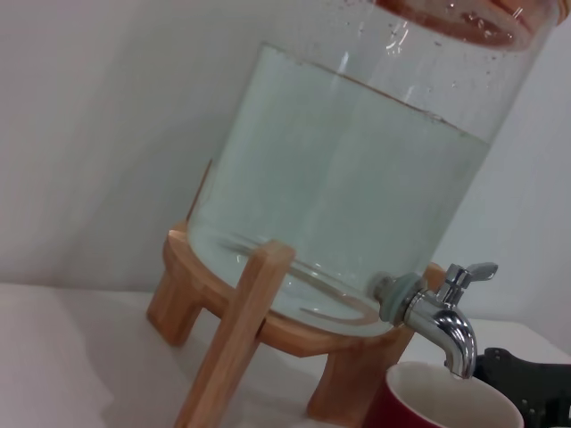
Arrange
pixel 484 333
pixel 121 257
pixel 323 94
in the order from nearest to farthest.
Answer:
pixel 323 94, pixel 121 257, pixel 484 333

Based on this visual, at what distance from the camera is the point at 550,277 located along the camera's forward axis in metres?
0.840

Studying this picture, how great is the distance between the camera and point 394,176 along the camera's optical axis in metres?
0.283

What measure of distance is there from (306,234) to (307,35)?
10.4 centimetres

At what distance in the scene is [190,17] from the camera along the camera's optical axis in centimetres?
39.6

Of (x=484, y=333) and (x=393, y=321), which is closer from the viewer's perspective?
(x=393, y=321)

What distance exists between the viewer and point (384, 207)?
0.950 ft

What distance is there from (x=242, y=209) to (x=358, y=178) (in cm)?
6.9

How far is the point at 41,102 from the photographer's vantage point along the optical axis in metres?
0.372

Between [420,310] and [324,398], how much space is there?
130 millimetres

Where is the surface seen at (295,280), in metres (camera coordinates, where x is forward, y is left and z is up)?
(0.305, -0.009, -0.036)

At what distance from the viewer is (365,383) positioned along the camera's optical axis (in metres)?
0.388

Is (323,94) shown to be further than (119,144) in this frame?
No

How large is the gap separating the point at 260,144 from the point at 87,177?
176mm

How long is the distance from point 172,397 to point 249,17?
0.281 metres

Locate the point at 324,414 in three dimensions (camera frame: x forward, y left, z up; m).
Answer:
(0.394, -0.032, -0.143)

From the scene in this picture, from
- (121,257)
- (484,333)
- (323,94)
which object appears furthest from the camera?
(484,333)

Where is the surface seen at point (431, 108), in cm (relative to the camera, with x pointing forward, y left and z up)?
(27.3, -7.6, 5.4)

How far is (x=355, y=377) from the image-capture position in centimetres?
38.3

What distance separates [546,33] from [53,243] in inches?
14.12

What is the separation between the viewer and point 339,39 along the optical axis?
27.0cm

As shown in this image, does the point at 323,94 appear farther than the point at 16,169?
No

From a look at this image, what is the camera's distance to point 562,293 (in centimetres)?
88.3
